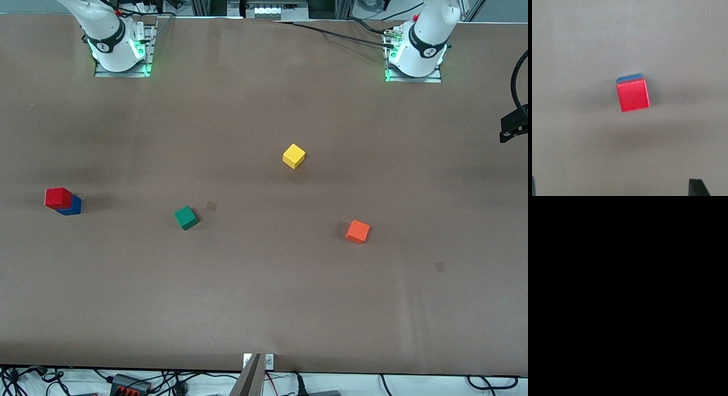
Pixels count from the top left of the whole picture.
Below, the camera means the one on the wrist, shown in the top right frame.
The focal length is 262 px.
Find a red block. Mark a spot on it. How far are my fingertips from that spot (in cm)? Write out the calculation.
Where the fingertips would meet: at (614, 184), depth ≈ 16.4 cm
Red block: at (633, 94), depth ≈ 44.7 cm
Ahead = object depth - fingertip depth = 44.7 - 16.4 = 28.3 cm
Right of the fingertips ≈ 1.4 cm
Down from the fingertips ≈ -5.1 cm
Distance = √(ahead² + right² + down²) = √(28.3² + 1.4² + (-5.1)²) = 28.8 cm
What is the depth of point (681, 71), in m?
0.53
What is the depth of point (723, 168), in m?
0.56
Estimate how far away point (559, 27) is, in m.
0.52
